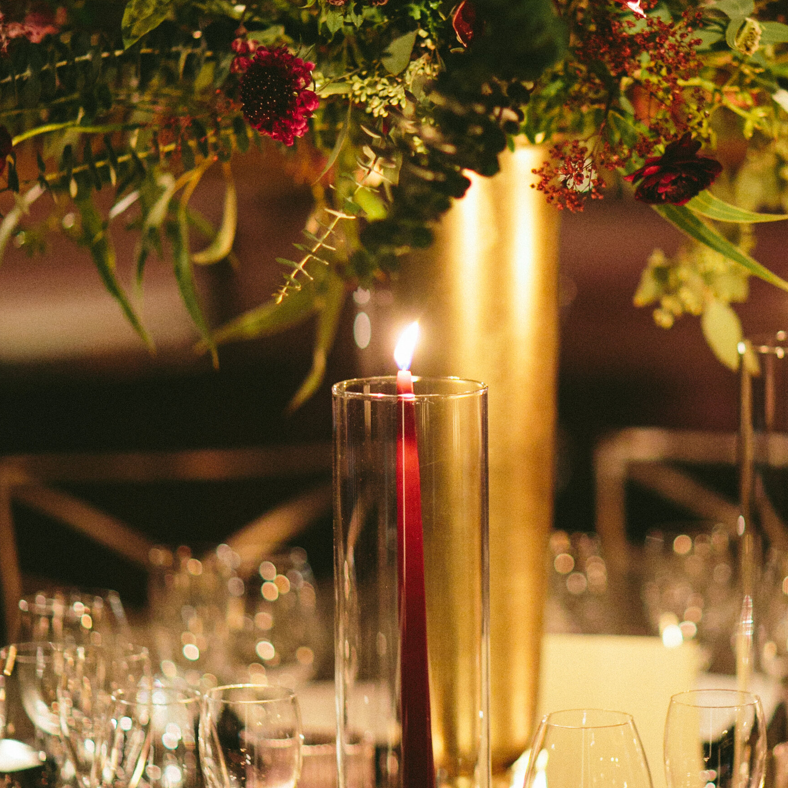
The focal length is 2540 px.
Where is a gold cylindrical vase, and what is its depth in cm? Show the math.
Pixel: (519, 372)
Endpoints: (504, 157), (519, 754)
Span in the image = √((519 − 504)² + (754 − 157)²) = 597 px
Physical span ≈ 42.1 cm
Depth = focal length × physical span ÷ span in the image = 2540 × 42.1 ÷ 597 = 179.1 cm
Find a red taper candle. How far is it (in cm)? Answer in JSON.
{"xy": [414, 650], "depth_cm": 146.8}
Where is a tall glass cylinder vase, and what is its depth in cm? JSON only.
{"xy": [400, 684], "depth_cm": 147.8}
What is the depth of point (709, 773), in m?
1.504
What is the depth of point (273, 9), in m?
1.593
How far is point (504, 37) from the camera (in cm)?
132.8
